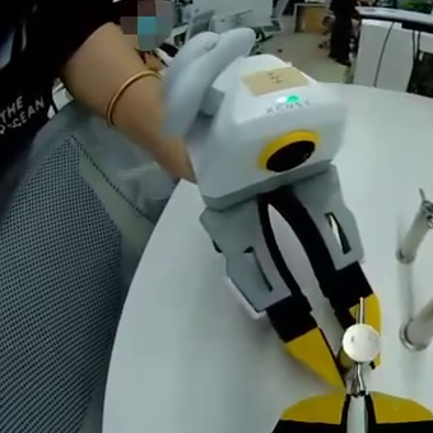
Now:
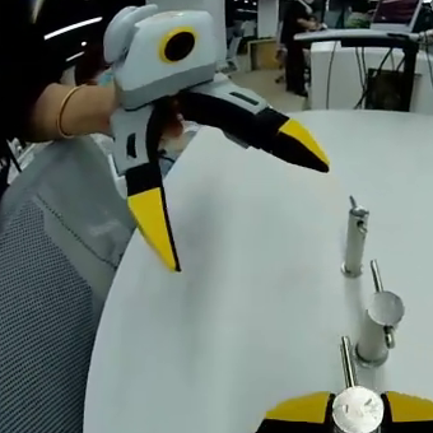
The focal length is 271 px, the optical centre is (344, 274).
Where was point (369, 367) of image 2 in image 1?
[414, 350]
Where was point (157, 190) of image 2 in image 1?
moved
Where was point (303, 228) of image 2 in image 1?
[361, 206]
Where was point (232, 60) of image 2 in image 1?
[277, 20]
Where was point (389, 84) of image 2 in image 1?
[431, 67]
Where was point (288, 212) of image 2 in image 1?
[346, 187]
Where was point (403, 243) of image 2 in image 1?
out of view
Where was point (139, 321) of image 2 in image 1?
[183, 276]
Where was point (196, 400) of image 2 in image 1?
[243, 363]
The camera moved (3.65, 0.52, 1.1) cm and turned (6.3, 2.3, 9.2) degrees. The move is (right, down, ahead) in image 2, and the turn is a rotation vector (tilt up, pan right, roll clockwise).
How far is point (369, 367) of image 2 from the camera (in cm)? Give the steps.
Match in image 1: (414, 350)
Lens distortion: too large to triangulate
Estimated depth ≈ 17.5 cm
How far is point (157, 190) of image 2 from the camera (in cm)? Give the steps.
Match in image 1: it moved, so can't triangulate
Estimated depth ≈ 11.8 cm
